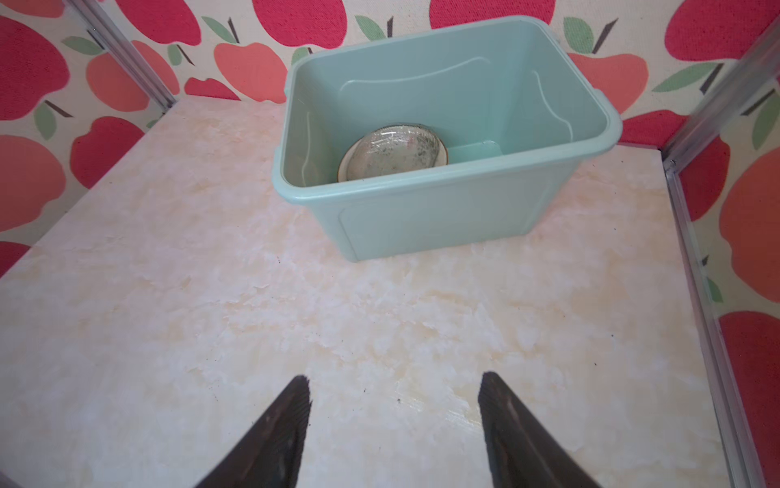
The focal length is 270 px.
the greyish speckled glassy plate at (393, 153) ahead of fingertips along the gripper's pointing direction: 414 mm
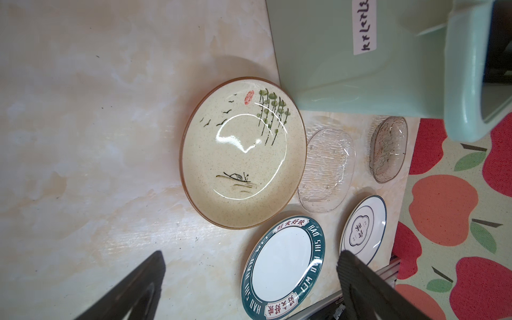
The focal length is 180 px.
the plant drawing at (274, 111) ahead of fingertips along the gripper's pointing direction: 191 mm
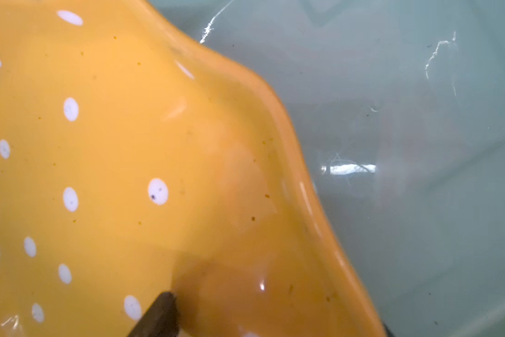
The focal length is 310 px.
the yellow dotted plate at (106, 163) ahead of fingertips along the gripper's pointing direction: 26 mm
